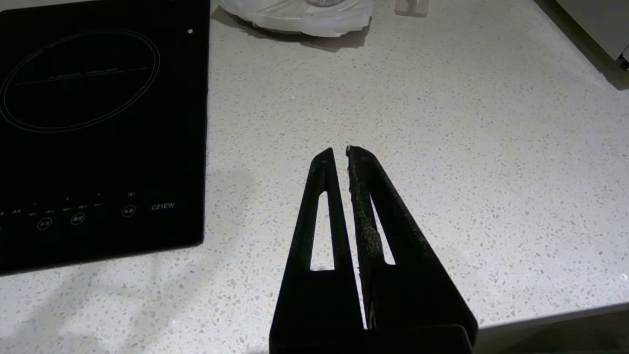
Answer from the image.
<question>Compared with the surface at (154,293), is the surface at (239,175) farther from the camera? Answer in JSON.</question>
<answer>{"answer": true}</answer>
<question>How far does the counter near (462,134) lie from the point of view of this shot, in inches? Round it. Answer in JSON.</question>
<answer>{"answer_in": 15}</answer>
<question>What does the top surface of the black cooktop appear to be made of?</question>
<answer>Smooth, dark glass.</answer>
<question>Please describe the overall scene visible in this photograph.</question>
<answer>A black two-fingered gripper extends over a pale, speckled countertop. A black cooktop with a circular marking lies on the left, and a clear or whitish object is partly visible at the top edge. Part of a grey object appears in the upper right corner, and the front edge of the counter is visible at the lower right.</answer>
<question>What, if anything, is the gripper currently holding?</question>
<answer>Nothing; it is empty.</answer>
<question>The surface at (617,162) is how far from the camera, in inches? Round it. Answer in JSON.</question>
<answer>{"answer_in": 14}</answer>
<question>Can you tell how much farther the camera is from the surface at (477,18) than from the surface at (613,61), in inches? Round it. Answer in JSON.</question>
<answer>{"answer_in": 3}</answer>
